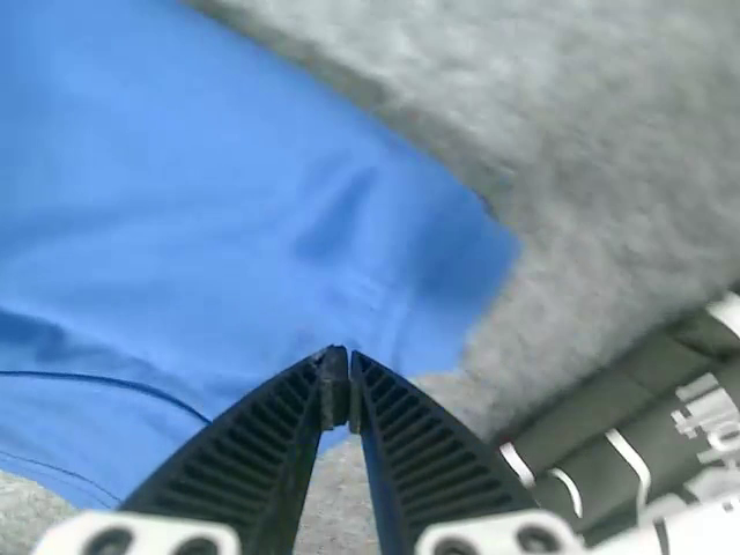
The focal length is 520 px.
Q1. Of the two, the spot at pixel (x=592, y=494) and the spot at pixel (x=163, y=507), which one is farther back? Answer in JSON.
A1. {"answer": "spot at pixel (x=592, y=494)"}

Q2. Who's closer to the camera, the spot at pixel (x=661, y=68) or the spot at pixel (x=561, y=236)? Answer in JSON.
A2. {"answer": "spot at pixel (x=661, y=68)"}

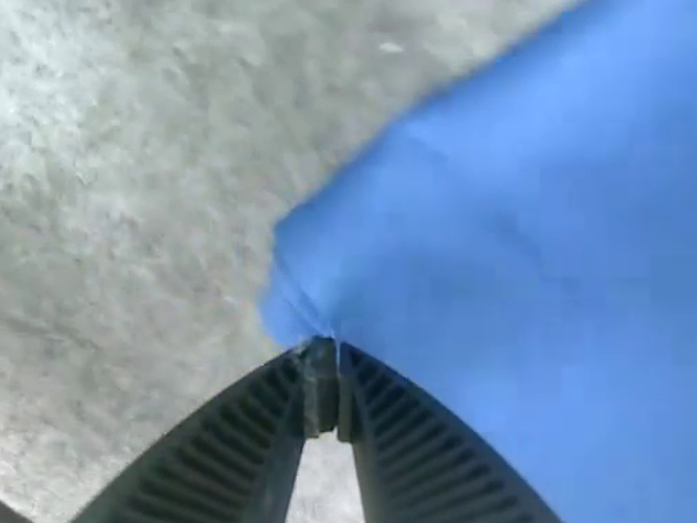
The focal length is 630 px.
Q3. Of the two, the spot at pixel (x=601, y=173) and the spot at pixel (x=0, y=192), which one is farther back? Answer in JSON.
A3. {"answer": "spot at pixel (x=0, y=192)"}

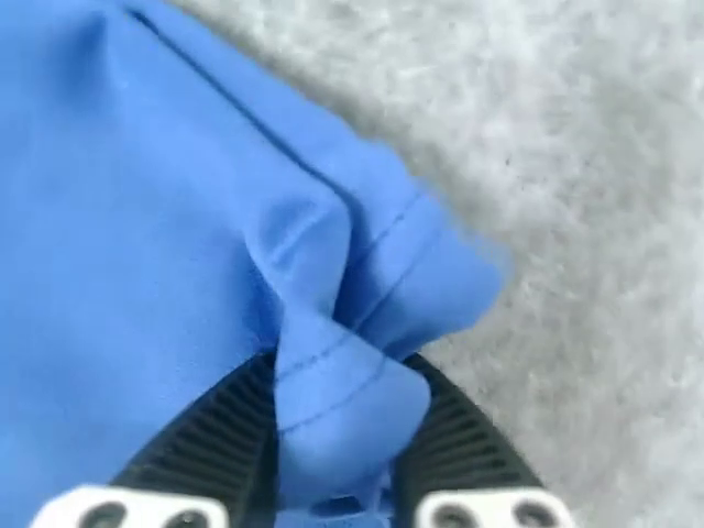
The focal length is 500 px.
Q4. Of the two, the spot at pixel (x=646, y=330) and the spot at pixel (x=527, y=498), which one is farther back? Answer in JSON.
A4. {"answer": "spot at pixel (x=646, y=330)"}

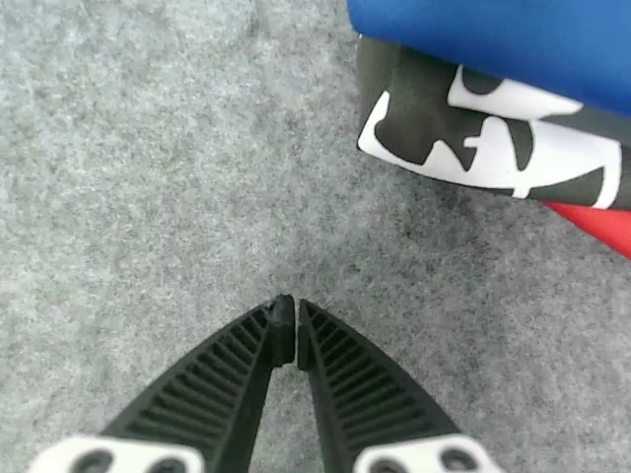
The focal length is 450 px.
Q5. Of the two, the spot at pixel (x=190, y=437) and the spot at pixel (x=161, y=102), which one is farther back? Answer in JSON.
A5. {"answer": "spot at pixel (x=161, y=102)"}

